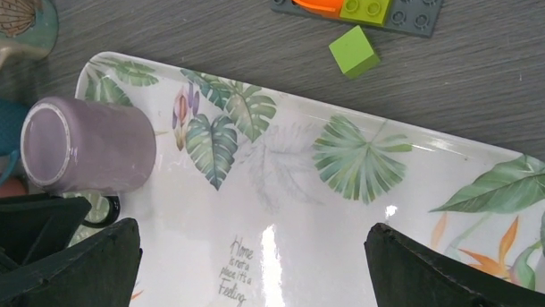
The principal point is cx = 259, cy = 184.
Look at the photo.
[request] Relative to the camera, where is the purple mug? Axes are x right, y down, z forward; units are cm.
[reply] (-14.9, -3.8, 33.1)
